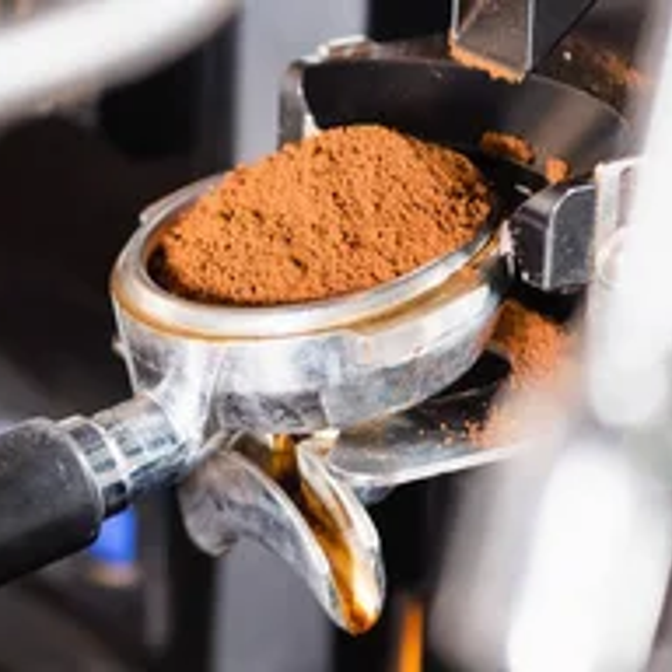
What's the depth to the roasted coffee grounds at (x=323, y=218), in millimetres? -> 702
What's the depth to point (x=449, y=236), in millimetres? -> 696
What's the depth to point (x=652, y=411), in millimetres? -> 687
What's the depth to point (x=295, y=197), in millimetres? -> 709
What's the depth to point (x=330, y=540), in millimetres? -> 706
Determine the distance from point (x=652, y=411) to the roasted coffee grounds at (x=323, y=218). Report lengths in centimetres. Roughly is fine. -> 7
